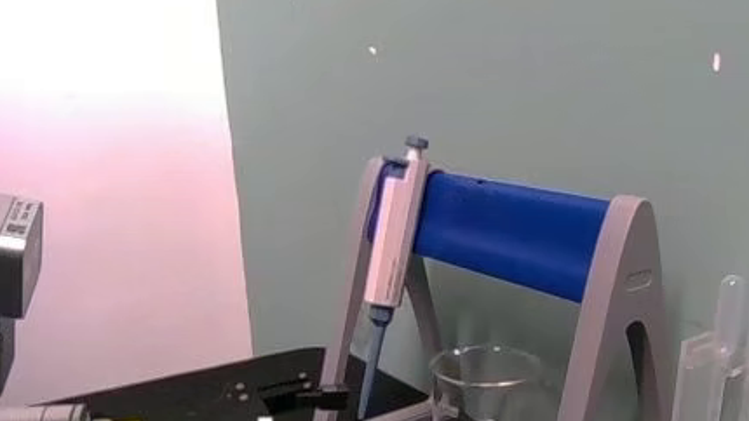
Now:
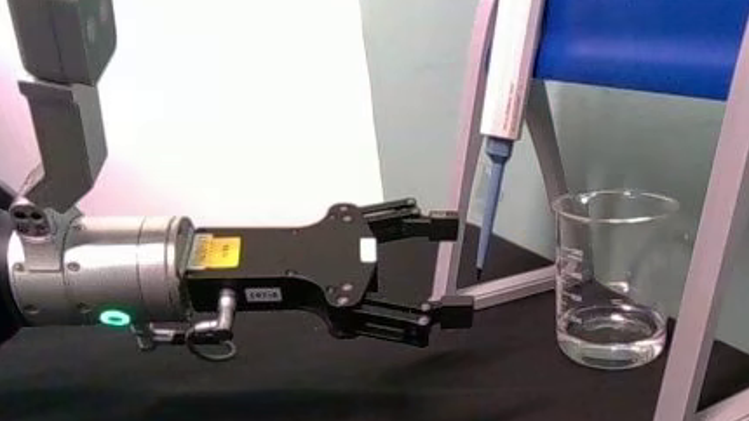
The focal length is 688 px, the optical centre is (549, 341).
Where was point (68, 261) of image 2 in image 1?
out of view
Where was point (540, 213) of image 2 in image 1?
[412, 350]
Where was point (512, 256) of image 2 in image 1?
[385, 389]
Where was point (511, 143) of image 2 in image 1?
[392, 309]
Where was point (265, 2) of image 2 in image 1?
[134, 131]
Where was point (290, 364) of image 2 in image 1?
out of view
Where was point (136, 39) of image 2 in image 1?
out of view
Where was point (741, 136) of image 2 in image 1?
[592, 336]
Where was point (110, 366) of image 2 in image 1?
out of view
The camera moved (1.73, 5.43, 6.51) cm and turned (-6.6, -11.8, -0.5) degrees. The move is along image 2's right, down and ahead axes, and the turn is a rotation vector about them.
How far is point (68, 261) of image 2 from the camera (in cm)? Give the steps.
Same point in image 1: out of view, so can't triangulate
Depth: about 33.1 cm
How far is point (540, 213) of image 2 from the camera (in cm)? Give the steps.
Same point in image 1: (412, 350)
Lens distortion: small
With the camera's turn undone = (412, 350) rotated by (6.6, 11.8, 0.5) degrees = (556, 270)
Disparity in y = 270 - 213 = 57 px
Pixels from centre = 270 - 341 = -71 px
Depth = (focal length * move down - pixels from centre * move ahead) / disparity = (688 * 5.43 - (-71) * 6.51) / 57 = (3735.84 - (-462.21)) / 57 = 4198.05 / 57 = 73.7 cm
